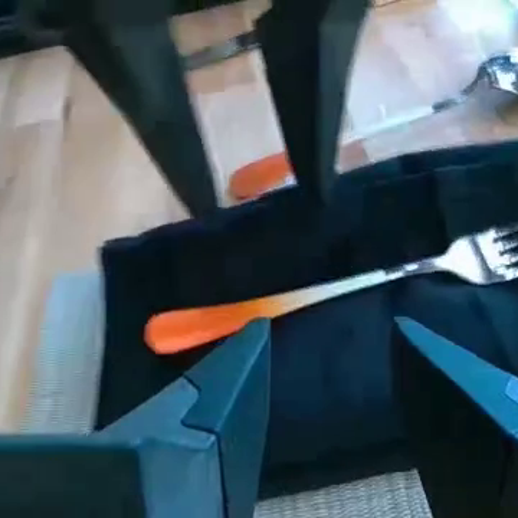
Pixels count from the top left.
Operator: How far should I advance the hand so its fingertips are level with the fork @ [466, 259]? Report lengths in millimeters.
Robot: approximately 73 millimeters
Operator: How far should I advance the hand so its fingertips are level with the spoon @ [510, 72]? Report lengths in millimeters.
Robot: approximately 177 millimeters
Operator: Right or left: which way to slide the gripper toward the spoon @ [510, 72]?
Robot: right
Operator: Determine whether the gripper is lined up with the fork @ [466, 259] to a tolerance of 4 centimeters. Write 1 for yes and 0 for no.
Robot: 0
